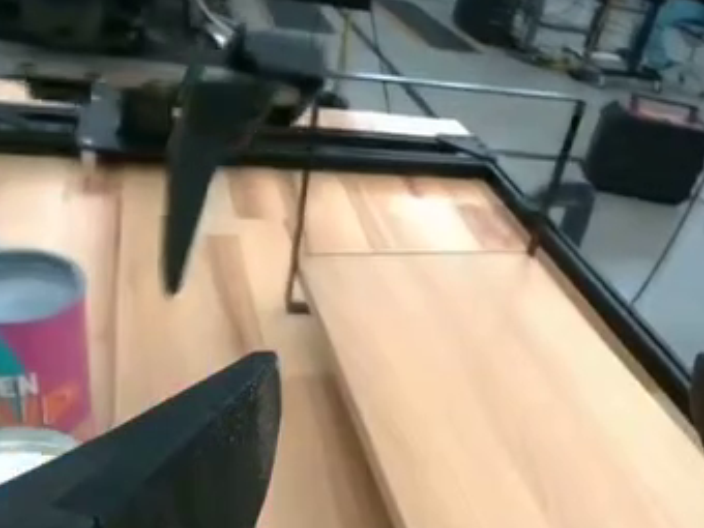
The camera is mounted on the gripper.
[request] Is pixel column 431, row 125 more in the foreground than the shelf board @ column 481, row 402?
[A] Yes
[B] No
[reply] [B] No
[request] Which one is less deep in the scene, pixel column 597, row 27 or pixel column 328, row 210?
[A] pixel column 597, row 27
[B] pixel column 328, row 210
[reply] [B] pixel column 328, row 210
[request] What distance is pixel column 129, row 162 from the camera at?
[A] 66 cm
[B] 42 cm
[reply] [A] 66 cm
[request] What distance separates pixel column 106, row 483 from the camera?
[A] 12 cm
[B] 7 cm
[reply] [B] 7 cm
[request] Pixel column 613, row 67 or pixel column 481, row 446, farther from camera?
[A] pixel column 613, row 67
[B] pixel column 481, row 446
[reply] [A] pixel column 613, row 67
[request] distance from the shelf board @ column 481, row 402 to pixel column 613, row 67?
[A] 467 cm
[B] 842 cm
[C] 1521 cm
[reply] [A] 467 cm
